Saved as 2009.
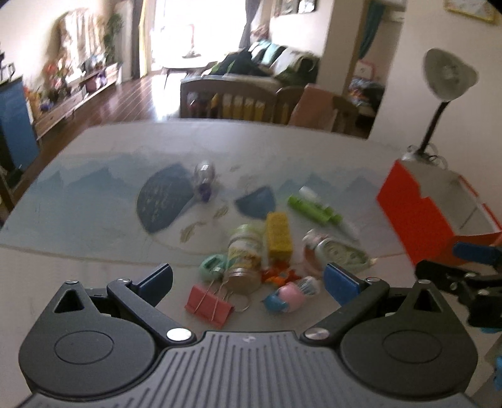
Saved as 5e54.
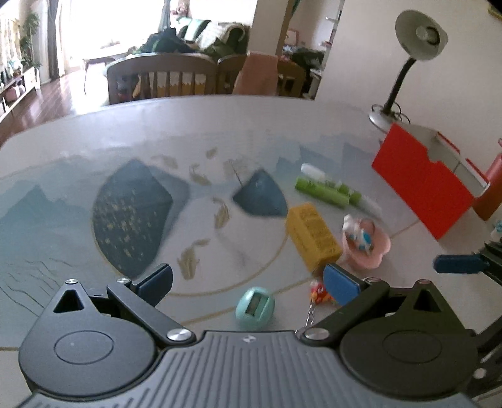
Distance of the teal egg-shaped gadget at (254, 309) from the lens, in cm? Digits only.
17.5
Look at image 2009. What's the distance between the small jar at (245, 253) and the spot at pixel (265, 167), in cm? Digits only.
25.9
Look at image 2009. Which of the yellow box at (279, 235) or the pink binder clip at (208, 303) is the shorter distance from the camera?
pink binder clip
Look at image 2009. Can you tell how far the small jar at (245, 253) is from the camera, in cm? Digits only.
26.1
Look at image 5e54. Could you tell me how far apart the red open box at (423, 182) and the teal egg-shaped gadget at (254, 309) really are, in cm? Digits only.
34.2
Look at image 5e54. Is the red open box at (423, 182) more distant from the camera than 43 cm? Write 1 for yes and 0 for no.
0
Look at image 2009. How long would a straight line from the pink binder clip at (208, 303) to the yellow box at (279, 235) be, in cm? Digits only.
13.0
